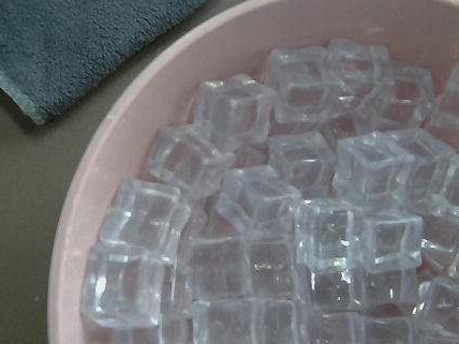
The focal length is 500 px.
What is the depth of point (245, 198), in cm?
18.9
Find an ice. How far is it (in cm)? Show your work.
Location: (234, 107)
Edge pixels: (225, 150), (240, 74)
Size in the image = √((240 − 225)² + (150 − 74)²) = 77 px
Physical size ≈ 2.9 cm
Depth = focal length × physical size / size in the image = 500 × 2.9 / 77 = 18.8 cm
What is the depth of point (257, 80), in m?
0.186
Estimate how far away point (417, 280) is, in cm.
19.4
